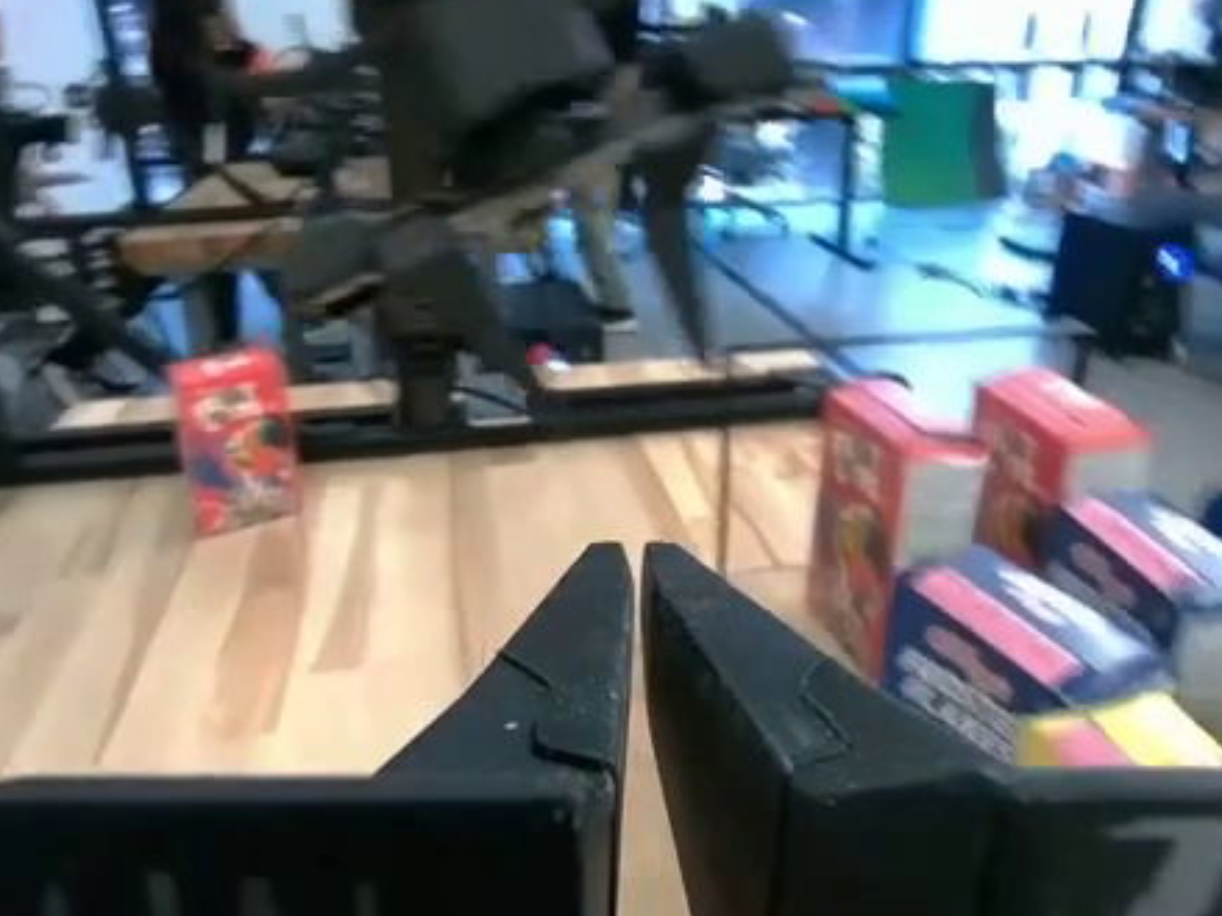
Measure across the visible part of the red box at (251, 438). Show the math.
Physical span ≈ 7.6 cm
Endpoints: (179, 448), (292, 433)
Apparent span = √((292 - 179)² + (448 - 433)²) = 114 px
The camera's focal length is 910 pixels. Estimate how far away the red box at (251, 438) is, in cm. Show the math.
Distance = focal length · physical span / apparent span = 910 · 7.6 / 114 = 60.7 cm
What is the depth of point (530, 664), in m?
0.073
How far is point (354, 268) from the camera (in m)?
0.286
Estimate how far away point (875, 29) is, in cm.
392.9
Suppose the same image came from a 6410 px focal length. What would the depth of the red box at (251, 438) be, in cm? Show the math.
Distance = focal length · physical span / apparent span = 6410 · 7.6 / 114 = 427.3 cm
